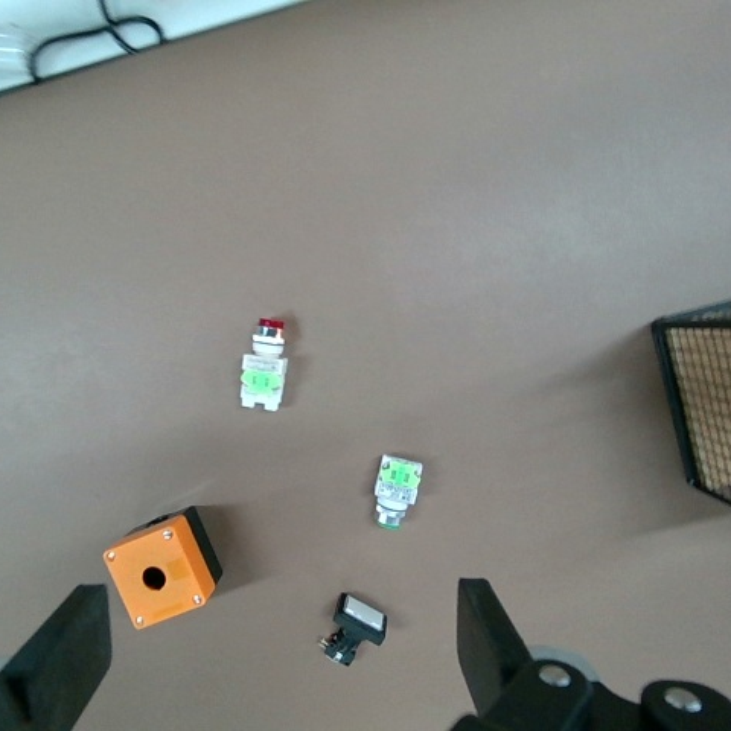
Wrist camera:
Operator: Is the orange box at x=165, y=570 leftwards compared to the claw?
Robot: Yep.
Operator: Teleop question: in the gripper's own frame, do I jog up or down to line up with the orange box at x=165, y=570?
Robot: Down.
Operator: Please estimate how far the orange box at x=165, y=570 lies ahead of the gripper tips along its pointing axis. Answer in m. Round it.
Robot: About 0.34 metres.
